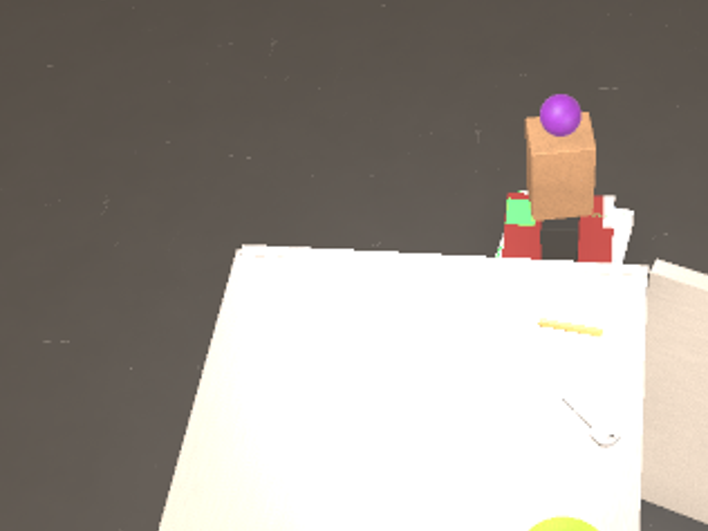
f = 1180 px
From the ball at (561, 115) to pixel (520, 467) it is 17.2 inches.
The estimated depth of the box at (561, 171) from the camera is 44.9 inches.
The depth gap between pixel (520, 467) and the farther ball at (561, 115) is 13.0 inches.
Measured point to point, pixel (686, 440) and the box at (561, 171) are 11.6 inches apart.
